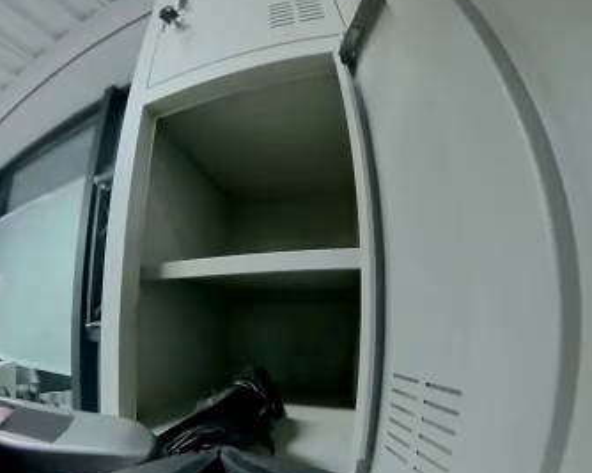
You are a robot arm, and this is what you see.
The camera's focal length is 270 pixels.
Quick one: the spot at pixel [48, 341] nearer the lens than the spot at pixel [277, 341]? Yes or no?

no

Check whether the distance from the camera to the spot at pixel [247, 461] is below 20 centimeters. Yes or no?

yes

Does the spot at pixel [449, 385] lie beyond 19 centimeters of the camera? Yes or no?

no

I want to know how far the spot at pixel [48, 341] is from the spot at pixel [247, 461]. Measure in centimeters. A rough figure will do. Number only.

174

Estimate the distance between the camera and the spot at pixel [413, 433]. Measure in centimeters. A rough figure will do. Number only.

14

